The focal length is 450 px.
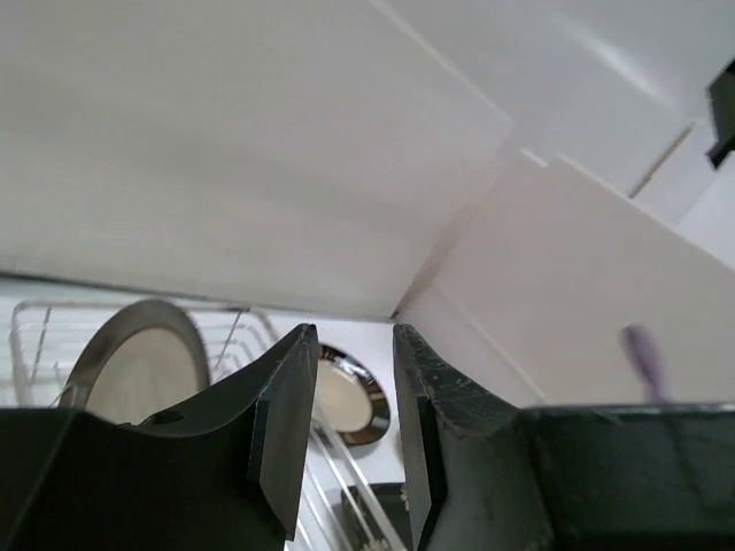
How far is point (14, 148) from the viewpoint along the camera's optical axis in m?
0.52

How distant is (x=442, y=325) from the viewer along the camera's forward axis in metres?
1.11

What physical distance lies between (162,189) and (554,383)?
79.4cm

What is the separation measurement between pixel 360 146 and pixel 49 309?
1.738 ft

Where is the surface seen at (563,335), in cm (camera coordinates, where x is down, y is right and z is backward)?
(10.8, 38.7, -89.9)

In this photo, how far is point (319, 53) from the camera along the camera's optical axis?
25.44 inches

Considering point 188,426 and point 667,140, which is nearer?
point 188,426

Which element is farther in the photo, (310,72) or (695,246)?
(695,246)

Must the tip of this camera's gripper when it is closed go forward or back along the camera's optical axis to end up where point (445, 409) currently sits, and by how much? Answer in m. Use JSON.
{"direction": "back", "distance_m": 0.073}

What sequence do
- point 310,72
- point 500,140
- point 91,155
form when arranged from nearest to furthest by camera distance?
point 91,155 → point 310,72 → point 500,140

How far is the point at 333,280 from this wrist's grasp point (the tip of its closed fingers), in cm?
83.3

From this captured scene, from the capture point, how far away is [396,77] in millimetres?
742

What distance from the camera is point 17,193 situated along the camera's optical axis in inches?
21.75

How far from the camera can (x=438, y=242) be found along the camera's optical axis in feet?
3.60

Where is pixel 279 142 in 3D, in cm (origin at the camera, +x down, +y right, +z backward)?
(-21.8, -14.3, -70.1)

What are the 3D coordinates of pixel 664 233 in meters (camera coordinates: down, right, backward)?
(-0.087, 0.524, -0.793)

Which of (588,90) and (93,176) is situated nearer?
(93,176)

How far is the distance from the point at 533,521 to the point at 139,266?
774 millimetres

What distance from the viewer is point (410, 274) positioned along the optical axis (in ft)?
3.67

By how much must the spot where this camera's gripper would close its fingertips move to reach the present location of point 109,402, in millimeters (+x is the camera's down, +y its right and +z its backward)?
(98, -241, -272)

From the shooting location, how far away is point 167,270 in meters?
0.74

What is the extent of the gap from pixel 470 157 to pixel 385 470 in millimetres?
648

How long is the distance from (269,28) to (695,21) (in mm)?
1107

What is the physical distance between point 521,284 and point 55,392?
83.9 cm

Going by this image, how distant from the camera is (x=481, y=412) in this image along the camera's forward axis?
75 mm

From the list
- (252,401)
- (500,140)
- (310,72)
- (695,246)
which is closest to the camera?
(252,401)

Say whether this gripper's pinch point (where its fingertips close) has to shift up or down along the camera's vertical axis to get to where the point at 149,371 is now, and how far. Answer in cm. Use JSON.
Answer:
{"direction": "down", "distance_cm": 6.4}
